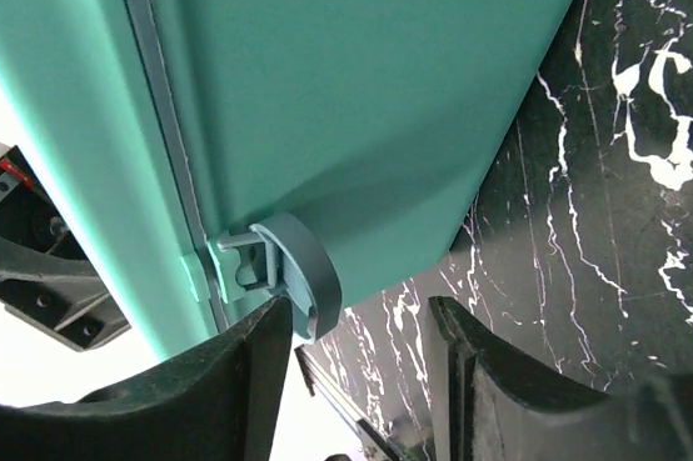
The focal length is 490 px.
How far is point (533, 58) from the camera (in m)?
0.164
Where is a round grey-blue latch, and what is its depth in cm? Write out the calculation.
Position in the image: (299, 269)
Endpoints: (254, 223), (328, 330)
Apparent size = √((328 - 254)² + (330 - 223)²) = 130 px
Real size ≈ 3.8 cm
Depth = focal length × real size / apparent size = 490 × 3.8 / 130 = 14.3 cm
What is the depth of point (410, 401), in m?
0.420
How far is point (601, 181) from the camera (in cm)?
16.9
